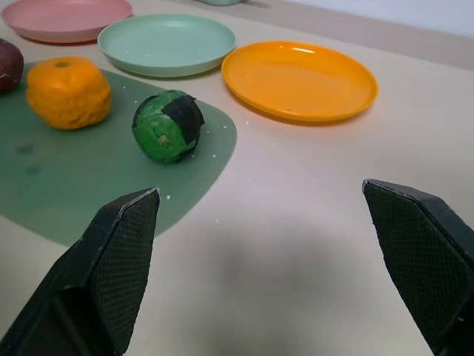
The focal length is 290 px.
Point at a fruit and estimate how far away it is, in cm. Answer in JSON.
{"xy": [68, 92], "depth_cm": 25.7}
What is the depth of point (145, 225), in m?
0.086
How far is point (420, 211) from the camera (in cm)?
7.2
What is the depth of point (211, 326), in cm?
17.7
